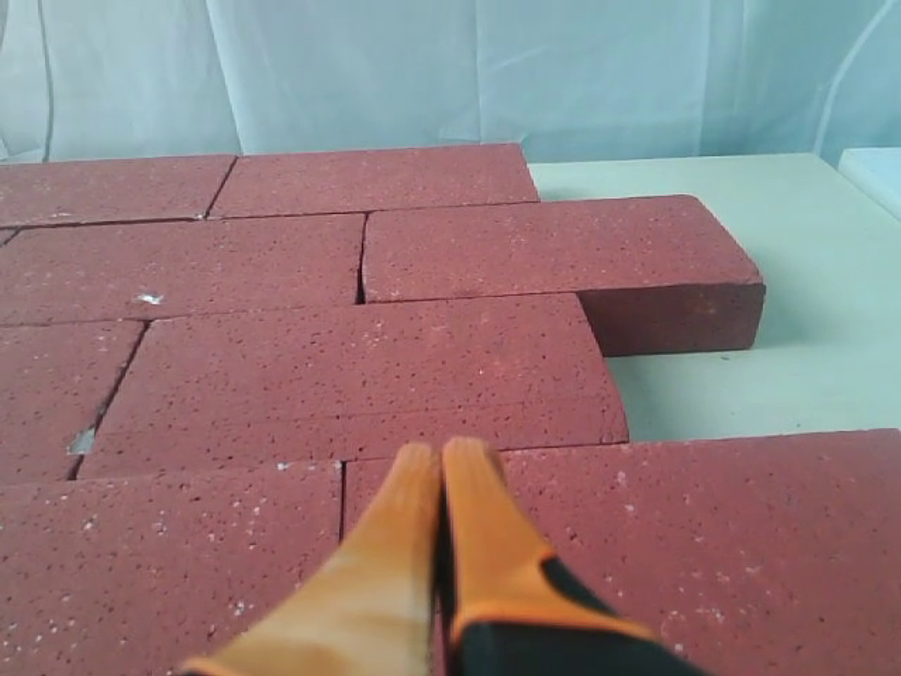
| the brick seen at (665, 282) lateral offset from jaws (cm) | 13 right |
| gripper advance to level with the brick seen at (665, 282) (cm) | 28 |
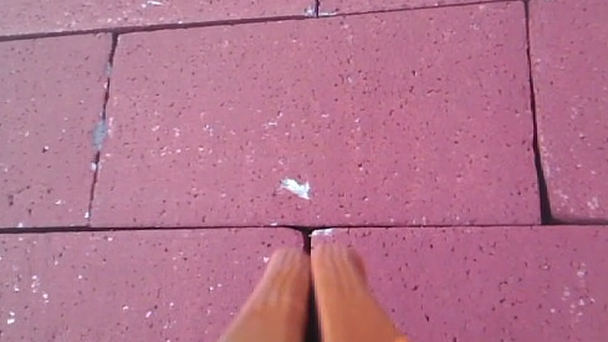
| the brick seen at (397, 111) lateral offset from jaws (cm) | 4 right |
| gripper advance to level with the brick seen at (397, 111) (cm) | 20 |
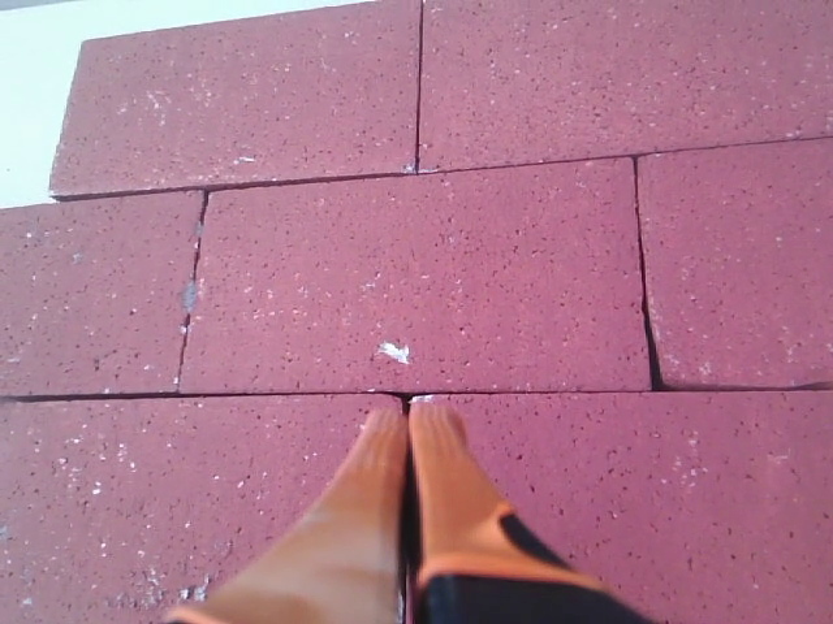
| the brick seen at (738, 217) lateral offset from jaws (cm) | 15 right |
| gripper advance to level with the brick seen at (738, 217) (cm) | 19 |
